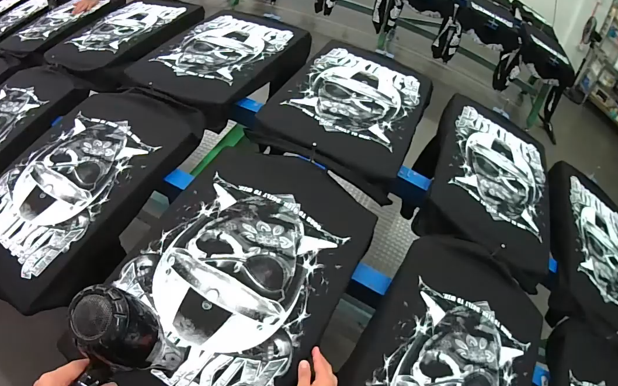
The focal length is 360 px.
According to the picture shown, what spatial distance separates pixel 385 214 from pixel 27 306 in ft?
5.89

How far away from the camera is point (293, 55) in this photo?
1.26 metres

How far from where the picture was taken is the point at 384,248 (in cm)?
172.2

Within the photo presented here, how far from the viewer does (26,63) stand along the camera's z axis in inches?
43.28

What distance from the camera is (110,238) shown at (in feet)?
2.35

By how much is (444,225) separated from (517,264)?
0.24m

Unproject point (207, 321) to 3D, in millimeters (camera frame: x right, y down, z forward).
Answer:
(-178, 230, 594)

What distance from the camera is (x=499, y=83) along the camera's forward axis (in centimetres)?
256.8

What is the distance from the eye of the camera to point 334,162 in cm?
89.9

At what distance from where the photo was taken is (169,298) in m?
0.61

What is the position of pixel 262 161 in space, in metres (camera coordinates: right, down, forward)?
(-0.108, -0.076, 0.853)

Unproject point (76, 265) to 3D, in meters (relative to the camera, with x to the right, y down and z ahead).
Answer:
(-0.491, 0.146, 0.639)

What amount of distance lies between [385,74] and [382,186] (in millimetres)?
520

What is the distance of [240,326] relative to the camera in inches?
23.59

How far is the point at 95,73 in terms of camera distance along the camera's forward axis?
104.8 cm
